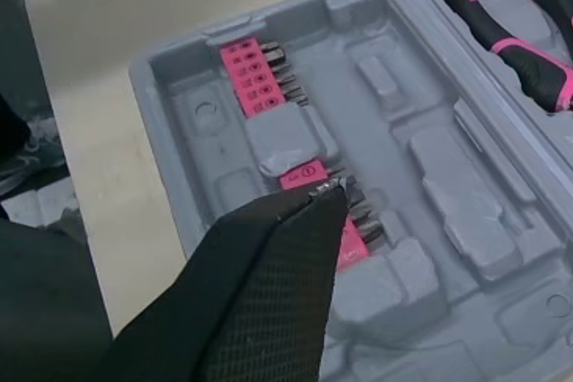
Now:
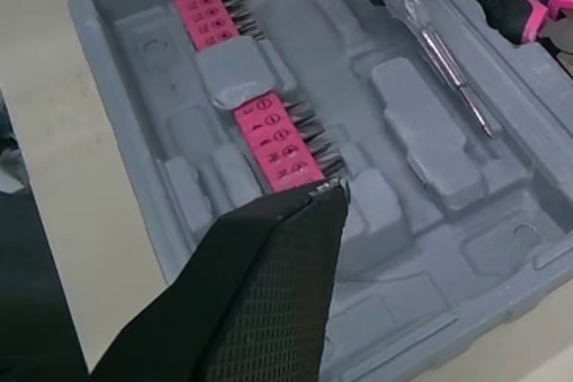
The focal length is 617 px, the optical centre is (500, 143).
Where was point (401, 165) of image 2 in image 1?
[438, 233]
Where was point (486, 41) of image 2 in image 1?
[521, 109]
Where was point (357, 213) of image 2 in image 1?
[396, 280]
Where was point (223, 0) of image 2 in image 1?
[270, 66]
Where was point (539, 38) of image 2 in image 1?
[572, 106]
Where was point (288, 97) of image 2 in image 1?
[331, 164]
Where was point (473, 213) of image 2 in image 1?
[508, 283]
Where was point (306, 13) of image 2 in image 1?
[348, 78]
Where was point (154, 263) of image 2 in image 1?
hidden
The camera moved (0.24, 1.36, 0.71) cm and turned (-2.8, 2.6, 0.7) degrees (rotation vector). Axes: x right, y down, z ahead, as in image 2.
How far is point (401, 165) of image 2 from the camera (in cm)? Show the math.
Same point in image 1: (438, 233)
Lens distortion: small
Corrected for the turn = (438, 233) rotated by (2.8, -2.6, -0.7) degrees = (411, 204)
Parallax in y = 204 − 165 = 39 px
Pixels from centre = 204 − 143 = 61 px
Depth = (focal length × move down − pixels from centre × move ahead) / parallax = (617 × 1.36 − 61 × 0.71) / 39 = (839.12 − 43.31) / 39 = 795.81 / 39 = 20.4 cm
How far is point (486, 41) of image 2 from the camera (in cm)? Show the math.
Same point in image 1: (521, 109)
Lens distortion: small
Corrected for the turn = (521, 109) rotated by (2.8, -2.6, -0.7) degrees = (492, 79)
Parallax in y = 79 − 41 = 38 px
Pixels from centre = 79 − 143 = -64 px
Depth = (focal length × move down − pixels from centre × move ahead) / parallax = (617 × 1.36 − (-64) × 0.71) / 38 = (839.12 − (-45.44)) / 38 = 884.56 / 38 = 23.3 cm
